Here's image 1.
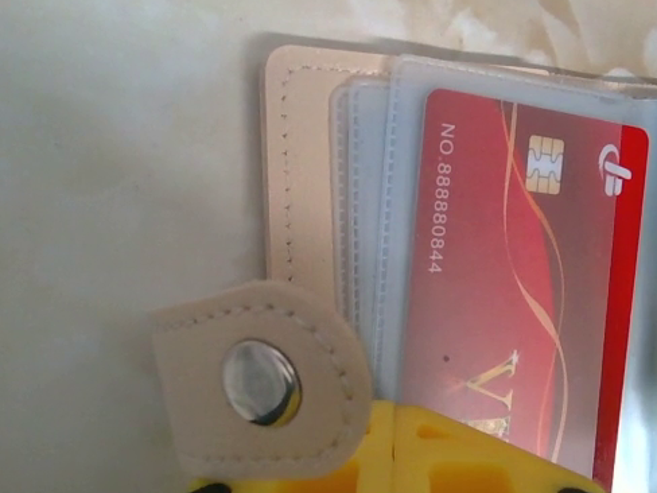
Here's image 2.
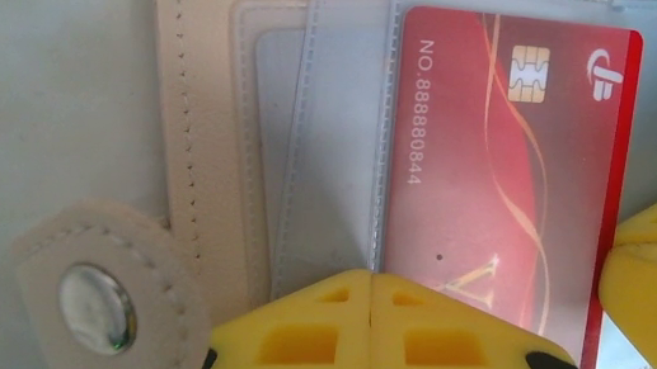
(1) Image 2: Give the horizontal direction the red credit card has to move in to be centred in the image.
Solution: left
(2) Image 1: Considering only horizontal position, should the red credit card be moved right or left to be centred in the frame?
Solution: left
